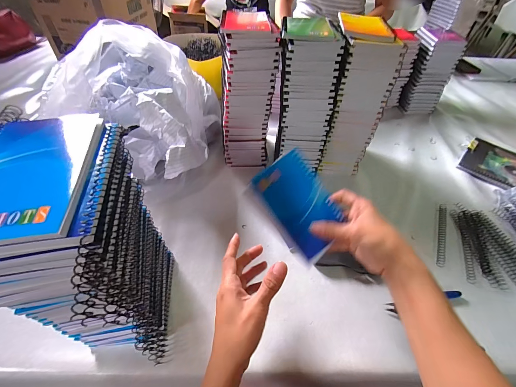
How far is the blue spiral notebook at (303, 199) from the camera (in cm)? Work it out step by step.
Endpoints: (264, 168), (325, 251)
Physical size ≈ 13.5 cm
Size in pixels = √((325 - 264)² + (251 - 168)²) = 103 px
Focal length ≈ 260 px
Depth = focal length · physical size / size in pixels = 260 · 13.5 / 103 = 34.1 cm
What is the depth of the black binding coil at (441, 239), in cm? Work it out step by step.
Endpoints: (442, 204), (440, 267)
Physical size ≈ 11.8 cm
Size in pixels = √((442 - 440)² + (267 - 204)²) = 63 px
Depth = focal length · physical size / size in pixels = 260 · 11.8 / 63 = 48.7 cm
